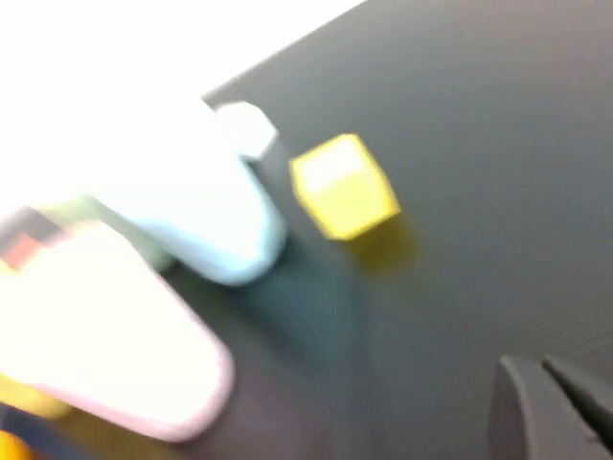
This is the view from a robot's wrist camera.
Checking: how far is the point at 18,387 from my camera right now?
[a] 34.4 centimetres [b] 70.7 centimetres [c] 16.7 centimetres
a
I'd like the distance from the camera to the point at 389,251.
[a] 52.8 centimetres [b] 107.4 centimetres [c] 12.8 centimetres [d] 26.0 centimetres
d
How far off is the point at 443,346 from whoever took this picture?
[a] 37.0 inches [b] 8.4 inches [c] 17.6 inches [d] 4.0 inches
b
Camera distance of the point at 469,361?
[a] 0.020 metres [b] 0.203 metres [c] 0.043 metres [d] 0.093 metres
b
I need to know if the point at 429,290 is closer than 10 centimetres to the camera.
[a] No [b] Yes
a
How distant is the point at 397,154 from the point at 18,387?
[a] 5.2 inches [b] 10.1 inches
b
